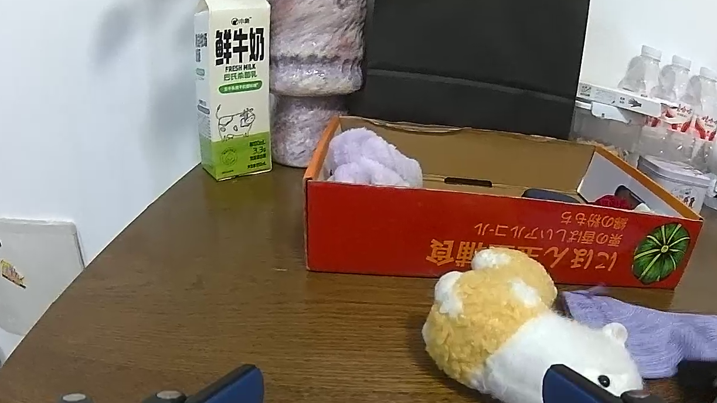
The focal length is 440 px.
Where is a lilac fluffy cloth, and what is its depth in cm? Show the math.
Location: (362, 156)
Edge pixels: (327, 153), (413, 159)
Apparent size = √((413 − 327)² + (159 − 153)²) = 86 px
Real size ≈ 6.2 cm
Depth = focal length × real size ÷ apparent size = 440 × 6.2 ÷ 86 = 31.7 cm
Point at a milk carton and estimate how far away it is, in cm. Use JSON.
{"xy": [231, 19], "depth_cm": 38.2}
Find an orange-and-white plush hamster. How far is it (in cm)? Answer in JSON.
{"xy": [492, 331], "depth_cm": 19.8}
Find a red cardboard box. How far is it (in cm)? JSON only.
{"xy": [430, 231], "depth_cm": 29.7}
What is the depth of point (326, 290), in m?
0.295
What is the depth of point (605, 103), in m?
0.480
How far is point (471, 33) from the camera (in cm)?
44.5
